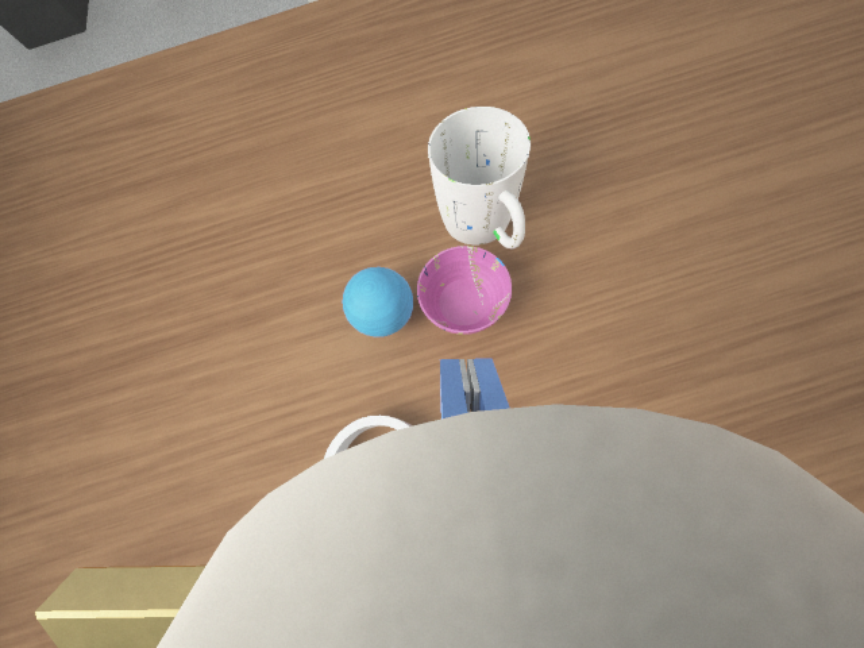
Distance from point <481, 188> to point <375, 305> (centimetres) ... 12.6
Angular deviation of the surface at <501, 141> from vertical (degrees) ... 1
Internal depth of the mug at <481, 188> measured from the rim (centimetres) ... 8.8
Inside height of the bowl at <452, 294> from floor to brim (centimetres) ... 3.4
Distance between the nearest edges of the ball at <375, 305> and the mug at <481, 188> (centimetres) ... 7.2
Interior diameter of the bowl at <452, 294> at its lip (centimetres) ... 8.1
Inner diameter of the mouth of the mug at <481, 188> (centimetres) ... 8.0
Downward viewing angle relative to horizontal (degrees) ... 71
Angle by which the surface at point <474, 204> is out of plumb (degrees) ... 1
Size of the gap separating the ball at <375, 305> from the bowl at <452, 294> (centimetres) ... 0.5
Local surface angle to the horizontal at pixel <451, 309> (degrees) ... 1
